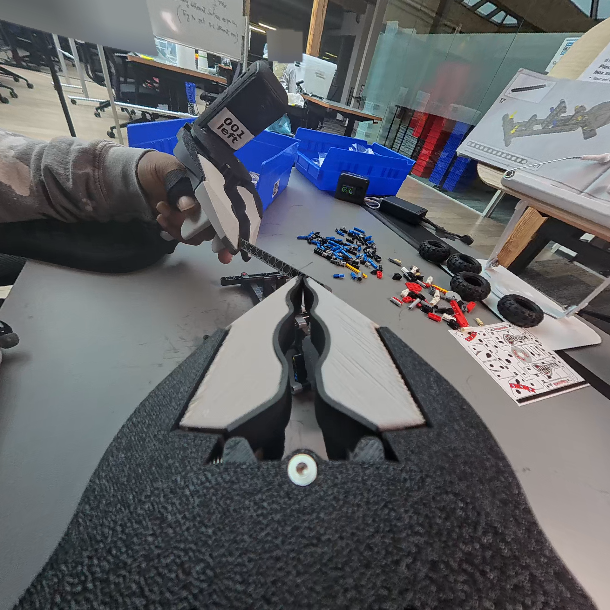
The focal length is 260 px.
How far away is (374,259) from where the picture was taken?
443mm

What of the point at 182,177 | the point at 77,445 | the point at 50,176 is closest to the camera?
the point at 77,445

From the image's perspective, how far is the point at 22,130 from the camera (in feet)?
7.856

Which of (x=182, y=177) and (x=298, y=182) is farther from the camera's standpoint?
(x=298, y=182)

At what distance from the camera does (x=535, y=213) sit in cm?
204.5

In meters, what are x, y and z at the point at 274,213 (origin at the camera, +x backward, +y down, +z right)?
(-0.506, -0.181, -0.061)

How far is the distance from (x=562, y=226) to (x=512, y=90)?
4.624 ft

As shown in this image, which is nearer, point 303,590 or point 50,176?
point 303,590

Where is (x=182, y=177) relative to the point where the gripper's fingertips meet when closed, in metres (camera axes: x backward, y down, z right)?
(-0.088, -0.106, -0.116)

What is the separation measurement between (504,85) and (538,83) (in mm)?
4448

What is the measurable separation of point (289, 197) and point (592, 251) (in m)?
1.638

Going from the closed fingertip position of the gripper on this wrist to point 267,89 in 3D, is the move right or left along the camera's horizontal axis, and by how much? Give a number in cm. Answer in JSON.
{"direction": "left", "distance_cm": 3.5}

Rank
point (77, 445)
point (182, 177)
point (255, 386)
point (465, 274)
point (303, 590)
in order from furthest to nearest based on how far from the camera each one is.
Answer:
point (465, 274) → point (182, 177) → point (77, 445) → point (255, 386) → point (303, 590)

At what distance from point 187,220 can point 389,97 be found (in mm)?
6318

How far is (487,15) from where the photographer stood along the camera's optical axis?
11.635 feet

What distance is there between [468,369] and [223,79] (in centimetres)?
304.4

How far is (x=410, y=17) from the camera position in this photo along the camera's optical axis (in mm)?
4449

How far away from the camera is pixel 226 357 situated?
83 mm

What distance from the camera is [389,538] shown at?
43 mm

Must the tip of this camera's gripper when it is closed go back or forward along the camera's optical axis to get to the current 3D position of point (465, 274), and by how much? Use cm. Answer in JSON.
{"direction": "forward", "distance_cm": 26.0}

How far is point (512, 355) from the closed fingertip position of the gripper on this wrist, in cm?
32.3

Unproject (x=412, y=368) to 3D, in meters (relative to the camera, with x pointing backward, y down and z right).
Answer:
(-0.080, 0.020, 0.033)

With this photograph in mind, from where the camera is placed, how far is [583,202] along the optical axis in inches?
12.11

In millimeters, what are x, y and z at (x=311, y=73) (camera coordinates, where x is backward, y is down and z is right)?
(-3694, -3341, 94)

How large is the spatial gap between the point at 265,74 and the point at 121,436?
11.29 inches

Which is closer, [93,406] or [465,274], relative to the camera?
[93,406]

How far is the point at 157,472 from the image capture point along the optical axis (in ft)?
0.180
